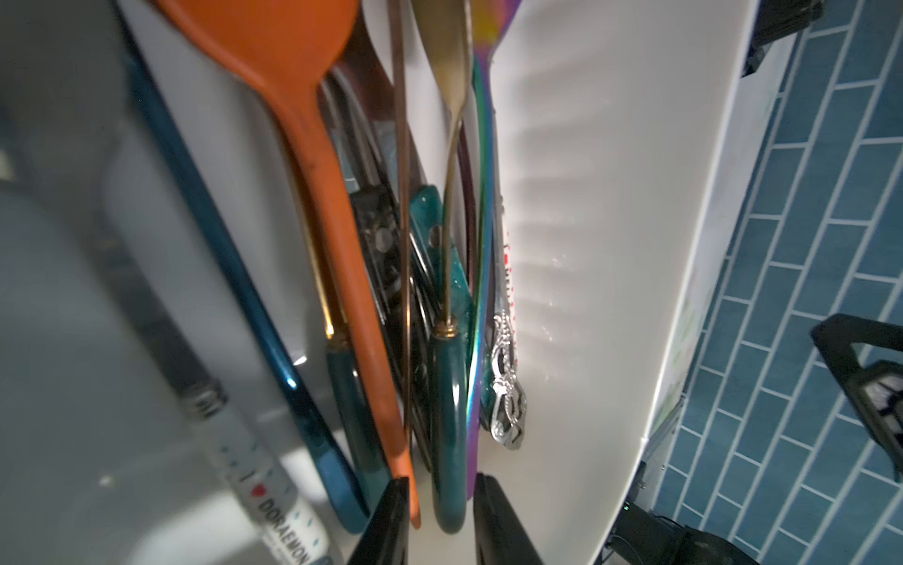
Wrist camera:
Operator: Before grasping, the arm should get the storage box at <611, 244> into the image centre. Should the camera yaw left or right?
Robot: Right.
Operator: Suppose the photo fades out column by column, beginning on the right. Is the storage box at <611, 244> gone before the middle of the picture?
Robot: Yes.
